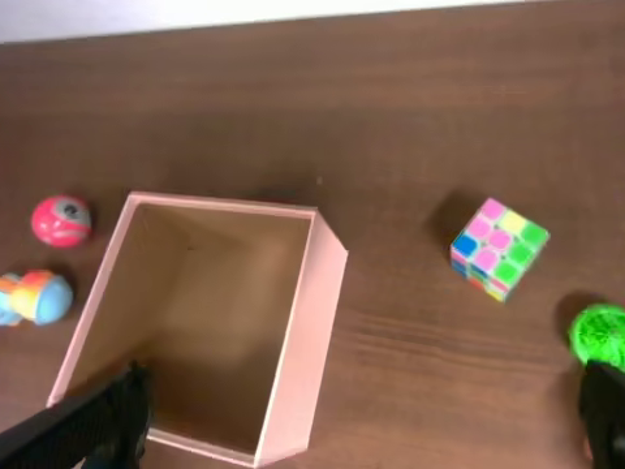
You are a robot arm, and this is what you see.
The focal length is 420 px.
| fingertip plane to the colourful cube at (499, 245) | 0.24 meters |
| L/R offset from the fingertips to the colourful cube at (499, 245) | right 0.12 meters |
| gripper lateral delta to the green ball at (610, 335) | right 0.20 meters |
| the green ball at (610, 335) approach depth from the jaw tips | 0.19 meters |
